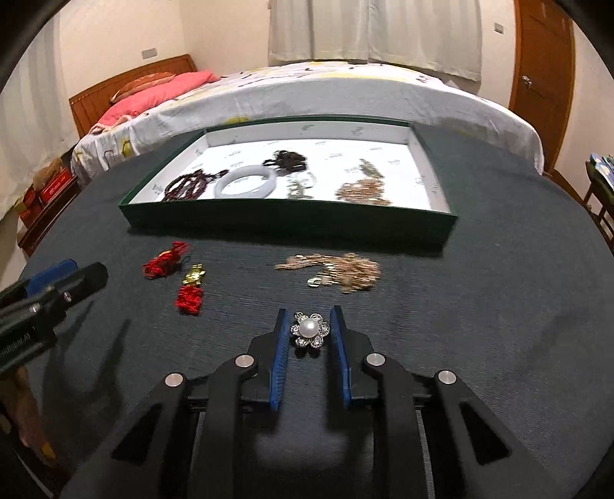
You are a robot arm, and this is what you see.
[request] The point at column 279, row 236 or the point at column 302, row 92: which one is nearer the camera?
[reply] the point at column 279, row 236
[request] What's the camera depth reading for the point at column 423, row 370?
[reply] 4.2 inches
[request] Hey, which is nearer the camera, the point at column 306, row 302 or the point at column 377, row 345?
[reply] the point at column 377, row 345
